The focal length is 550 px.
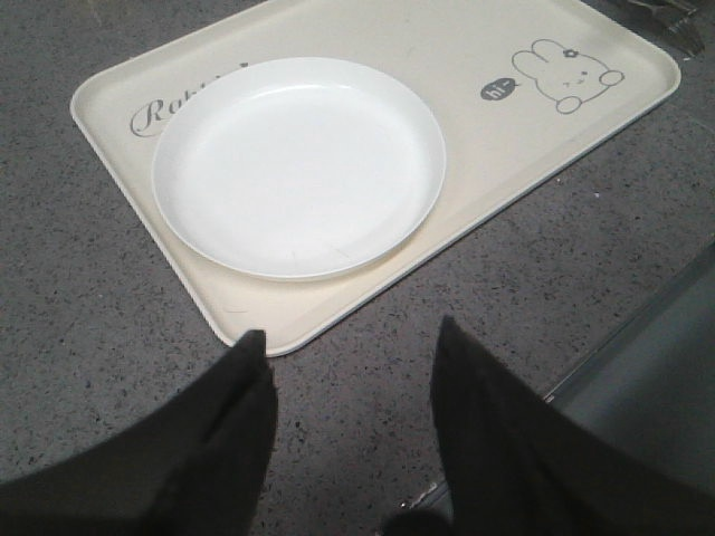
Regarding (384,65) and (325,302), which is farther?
(384,65)

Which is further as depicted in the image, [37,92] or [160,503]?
[37,92]

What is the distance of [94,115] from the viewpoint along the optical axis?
15.54 inches

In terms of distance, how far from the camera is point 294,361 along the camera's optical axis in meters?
0.292

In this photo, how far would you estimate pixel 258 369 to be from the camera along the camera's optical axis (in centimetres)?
10.6

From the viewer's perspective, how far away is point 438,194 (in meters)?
0.333

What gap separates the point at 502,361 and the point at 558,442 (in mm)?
222

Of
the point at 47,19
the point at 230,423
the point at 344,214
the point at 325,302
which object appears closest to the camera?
the point at 230,423

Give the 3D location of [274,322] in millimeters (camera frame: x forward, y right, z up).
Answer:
(304, -47, -44)

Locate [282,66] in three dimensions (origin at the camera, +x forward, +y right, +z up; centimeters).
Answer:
(39.7, -5.5, 12.8)

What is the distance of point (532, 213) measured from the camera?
13.54 inches

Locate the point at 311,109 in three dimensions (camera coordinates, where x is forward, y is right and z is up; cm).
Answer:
(39.3, -3.4, 9.6)

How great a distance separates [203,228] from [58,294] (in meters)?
0.089

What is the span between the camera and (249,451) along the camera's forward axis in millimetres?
97

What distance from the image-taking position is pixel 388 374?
288 millimetres

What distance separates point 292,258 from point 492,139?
16.3 cm

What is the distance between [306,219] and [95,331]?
0.441 feet

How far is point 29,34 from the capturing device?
1.495ft

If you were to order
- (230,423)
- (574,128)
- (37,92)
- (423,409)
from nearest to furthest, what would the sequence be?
(230,423)
(423,409)
(574,128)
(37,92)

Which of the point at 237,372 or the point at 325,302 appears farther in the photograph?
the point at 325,302

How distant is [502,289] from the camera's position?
12.40 inches

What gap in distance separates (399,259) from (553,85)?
0.191 meters

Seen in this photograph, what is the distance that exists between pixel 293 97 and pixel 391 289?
0.169 meters
